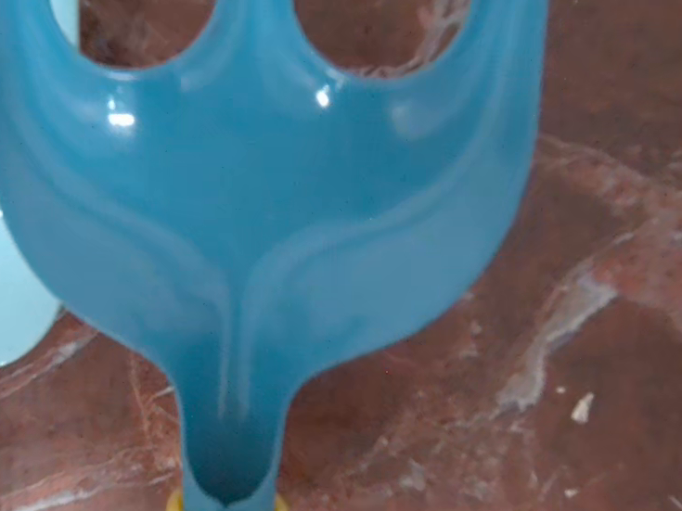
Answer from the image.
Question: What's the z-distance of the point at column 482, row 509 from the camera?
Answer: Around 131 millimeters.

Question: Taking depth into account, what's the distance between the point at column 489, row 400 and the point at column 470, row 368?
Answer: Around 7 millimeters.

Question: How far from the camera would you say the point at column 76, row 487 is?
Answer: Around 114 millimeters.

